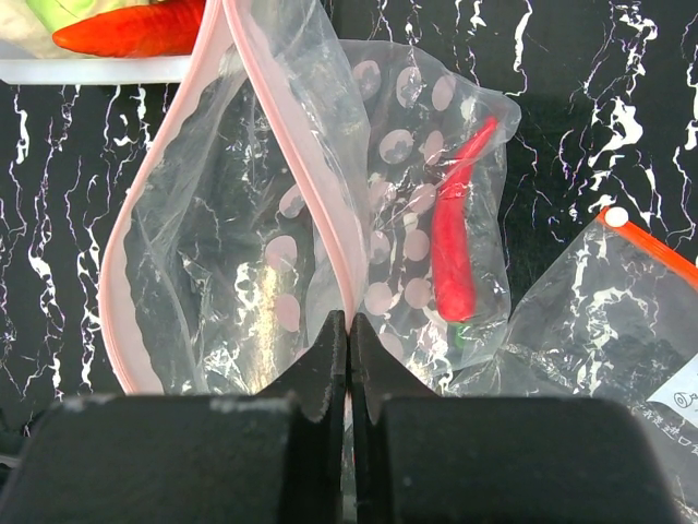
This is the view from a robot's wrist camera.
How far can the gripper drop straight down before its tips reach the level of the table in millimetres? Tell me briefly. The drop is 228 millimeters.
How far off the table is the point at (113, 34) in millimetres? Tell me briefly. Its height is 136 millimeters.
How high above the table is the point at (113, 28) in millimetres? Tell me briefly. Its height is 136 millimeters.
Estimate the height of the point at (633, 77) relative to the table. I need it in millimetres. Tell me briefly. It's 0 millimeters up.
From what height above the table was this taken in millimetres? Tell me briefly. The camera is at 375 millimeters.
